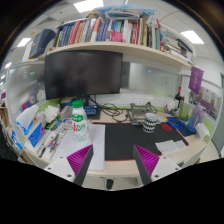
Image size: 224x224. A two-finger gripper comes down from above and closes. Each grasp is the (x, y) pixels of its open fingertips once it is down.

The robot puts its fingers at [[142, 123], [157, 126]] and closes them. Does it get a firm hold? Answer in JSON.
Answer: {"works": false, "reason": "slips"}

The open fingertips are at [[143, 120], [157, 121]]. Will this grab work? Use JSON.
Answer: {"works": true}

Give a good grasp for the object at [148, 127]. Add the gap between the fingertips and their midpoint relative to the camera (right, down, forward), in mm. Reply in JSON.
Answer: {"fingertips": [[143, 118], [157, 122]], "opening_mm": 90, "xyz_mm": [225, 54, 486]}

